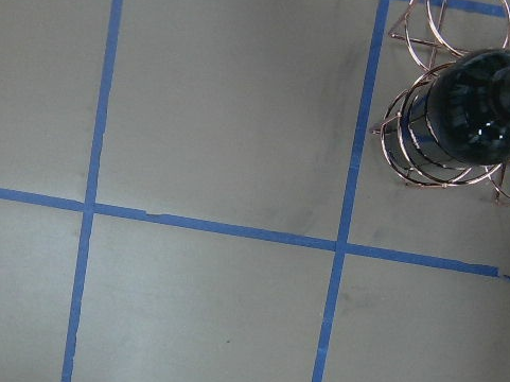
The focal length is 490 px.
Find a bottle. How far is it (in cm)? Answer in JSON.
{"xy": [476, 116], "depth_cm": 29.0}
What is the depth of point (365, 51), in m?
0.46
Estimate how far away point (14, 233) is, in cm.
47.3
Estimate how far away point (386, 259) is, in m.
0.47
